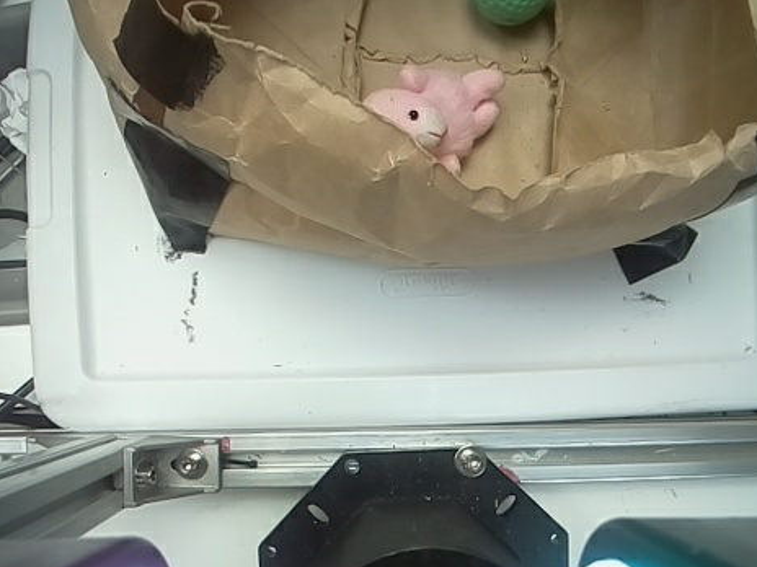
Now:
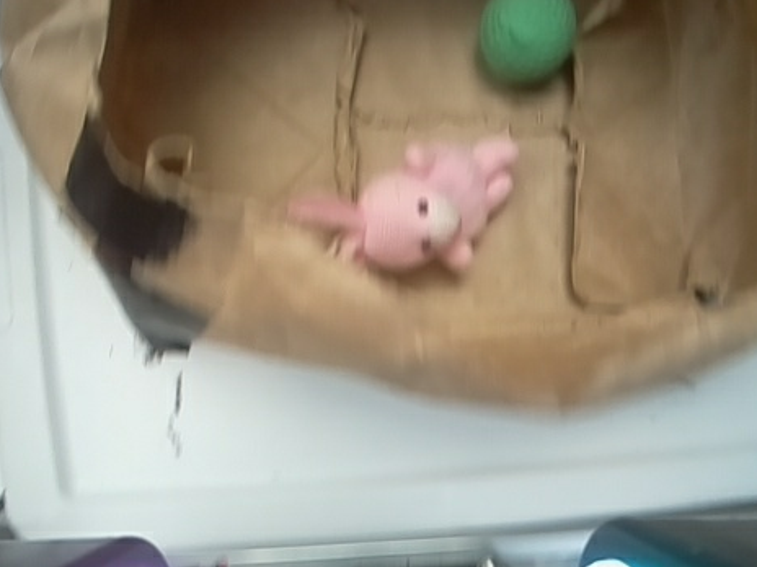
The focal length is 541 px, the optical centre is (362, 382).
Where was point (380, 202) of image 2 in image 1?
[378, 107]
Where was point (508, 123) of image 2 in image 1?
[496, 61]
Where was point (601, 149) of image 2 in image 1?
[579, 84]
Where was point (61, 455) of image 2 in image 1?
[86, 340]
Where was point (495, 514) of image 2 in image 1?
[475, 408]
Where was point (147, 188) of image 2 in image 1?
[183, 23]
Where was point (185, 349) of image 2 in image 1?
[202, 248]
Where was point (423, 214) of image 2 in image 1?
[413, 117]
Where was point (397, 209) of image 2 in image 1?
[392, 113]
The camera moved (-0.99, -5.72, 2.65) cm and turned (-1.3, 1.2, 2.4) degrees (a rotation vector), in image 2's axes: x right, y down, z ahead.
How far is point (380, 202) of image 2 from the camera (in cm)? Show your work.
Same point in image 1: (378, 107)
Lens distortion: small
With the camera's turn undone = (378, 107) rotated by (1.3, -1.2, -2.4) degrees = (355, 91)
Shift in y = 91 - 202 = -111 px
Pixels from centre = 91 - 382 = -291 px
Depth = (focal length × move down - pixels from centre × move ahead) / shift = (541 × (-5.72) - (-291) × 2.65) / (-111) = (-3094.52 - (-771.15)) / (-111) = -2323.37 / (-111) = 20.9 cm
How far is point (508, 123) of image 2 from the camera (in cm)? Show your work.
Same point in image 1: (496, 61)
Lens distortion: too large to triangulate
Estimated depth ≈ 24.3 cm
